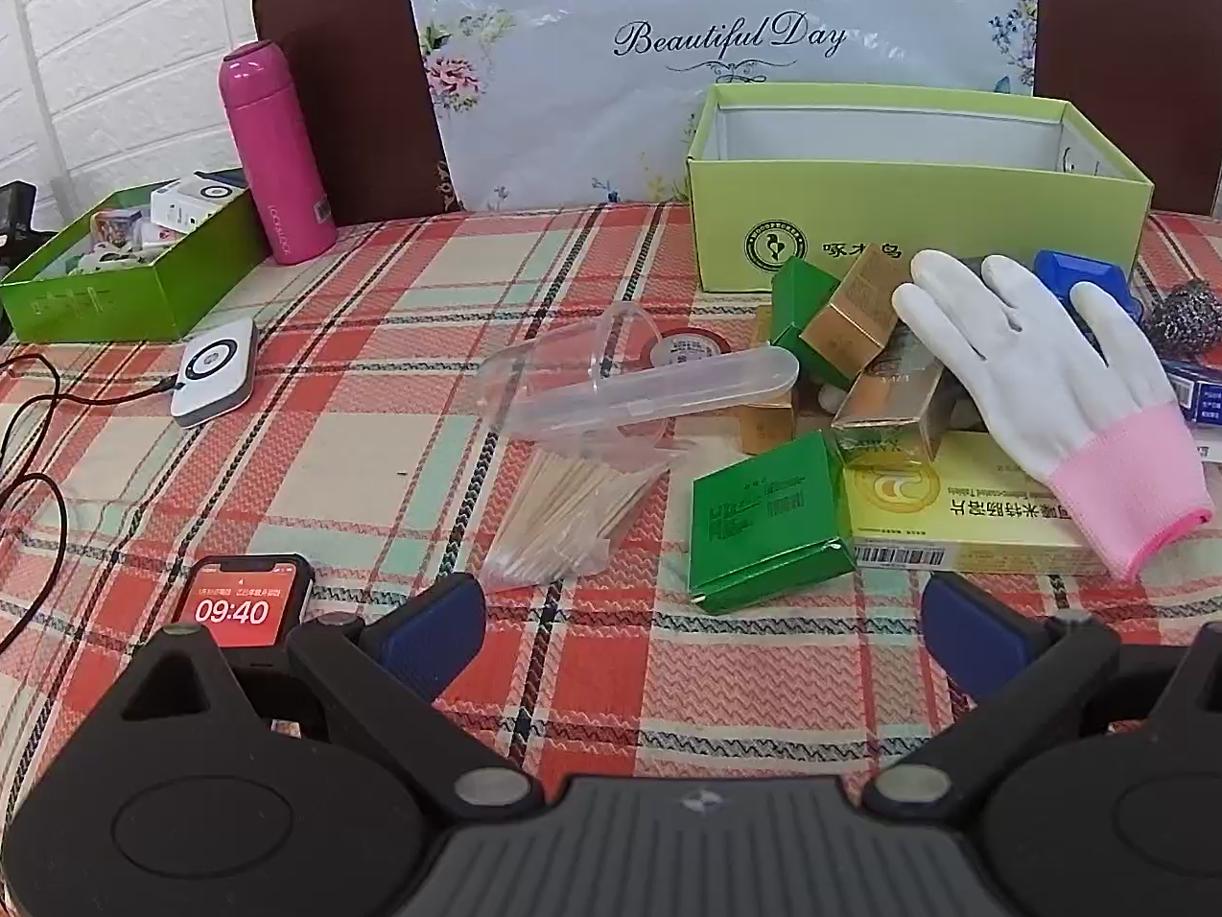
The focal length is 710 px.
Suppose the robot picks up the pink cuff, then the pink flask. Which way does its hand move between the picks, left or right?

left

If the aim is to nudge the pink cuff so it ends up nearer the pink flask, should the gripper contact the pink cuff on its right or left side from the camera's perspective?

right

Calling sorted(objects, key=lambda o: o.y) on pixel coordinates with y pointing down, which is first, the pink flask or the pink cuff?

the pink flask

